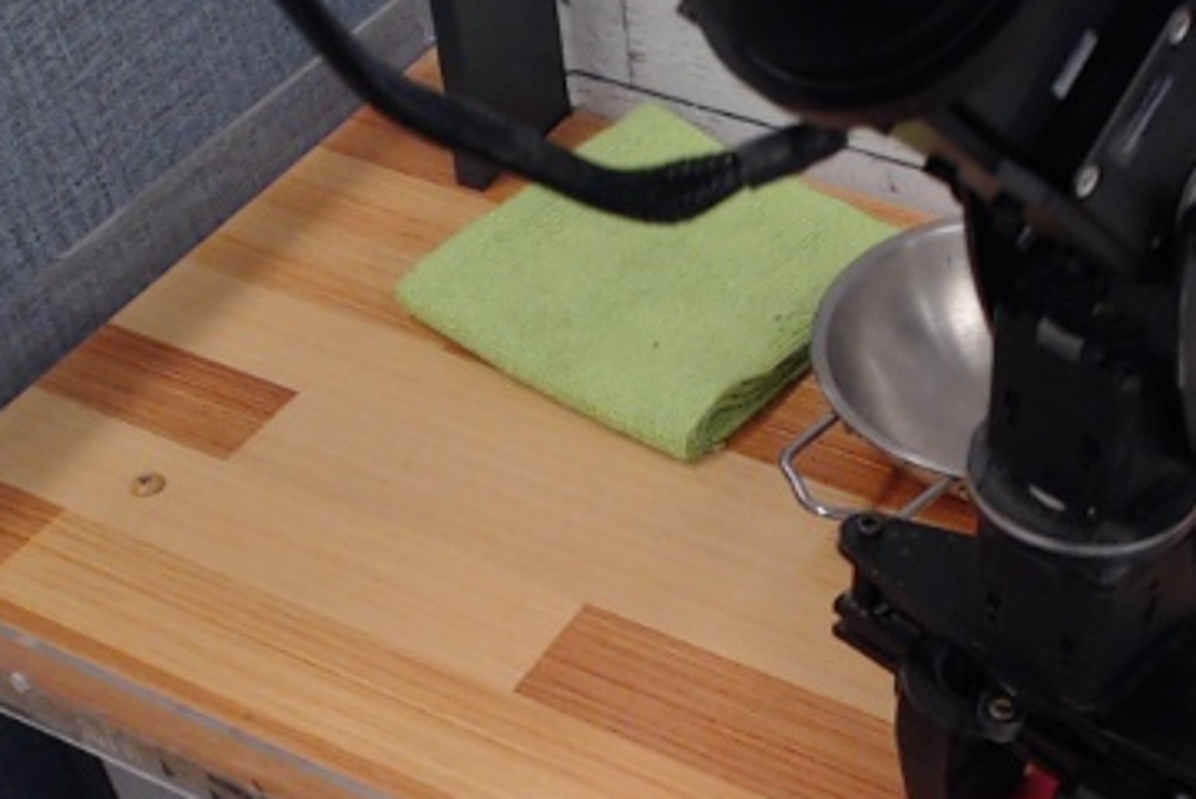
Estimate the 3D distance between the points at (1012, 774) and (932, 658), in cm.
4.5
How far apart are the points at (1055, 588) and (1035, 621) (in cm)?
1.1
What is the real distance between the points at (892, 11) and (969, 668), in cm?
19.0
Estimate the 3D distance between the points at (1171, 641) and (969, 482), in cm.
5.9
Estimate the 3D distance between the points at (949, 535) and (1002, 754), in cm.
4.9
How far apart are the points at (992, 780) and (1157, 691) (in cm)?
6.0
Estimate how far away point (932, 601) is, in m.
0.38
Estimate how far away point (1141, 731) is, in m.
0.35
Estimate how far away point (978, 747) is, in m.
0.40
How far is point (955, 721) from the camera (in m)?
0.38
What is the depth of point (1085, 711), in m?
0.36
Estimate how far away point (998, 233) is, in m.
0.32
